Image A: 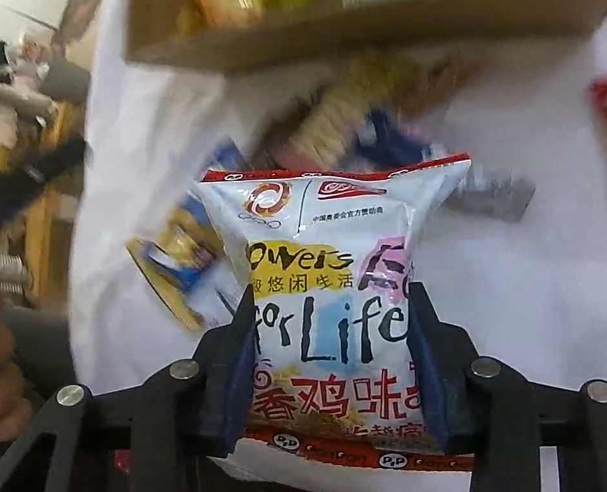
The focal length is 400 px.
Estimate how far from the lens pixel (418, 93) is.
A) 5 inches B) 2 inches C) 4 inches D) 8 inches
D
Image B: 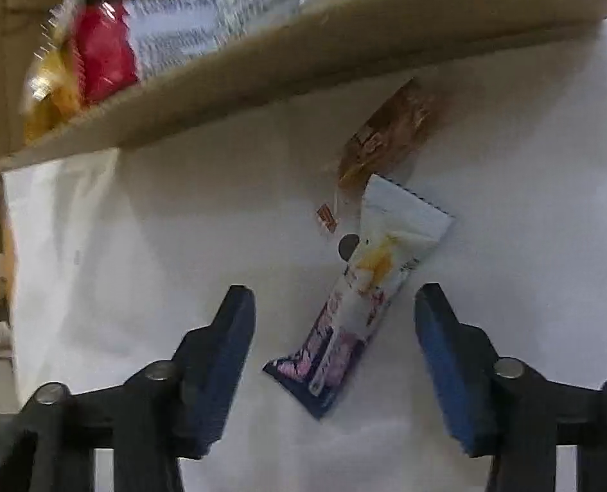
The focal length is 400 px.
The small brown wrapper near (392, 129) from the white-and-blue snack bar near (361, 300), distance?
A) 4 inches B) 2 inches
B
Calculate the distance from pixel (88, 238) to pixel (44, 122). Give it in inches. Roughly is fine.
4 inches
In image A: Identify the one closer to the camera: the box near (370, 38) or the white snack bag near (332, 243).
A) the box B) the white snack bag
B
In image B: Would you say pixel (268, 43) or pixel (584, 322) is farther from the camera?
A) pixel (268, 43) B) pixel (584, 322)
B
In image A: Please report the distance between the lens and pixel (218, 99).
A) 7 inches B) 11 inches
B
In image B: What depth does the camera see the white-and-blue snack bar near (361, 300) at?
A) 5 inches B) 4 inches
A
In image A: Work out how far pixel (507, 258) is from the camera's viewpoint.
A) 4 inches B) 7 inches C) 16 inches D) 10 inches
B
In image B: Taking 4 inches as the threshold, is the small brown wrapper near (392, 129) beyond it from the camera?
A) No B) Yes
B
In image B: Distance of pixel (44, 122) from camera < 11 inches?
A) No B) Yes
B
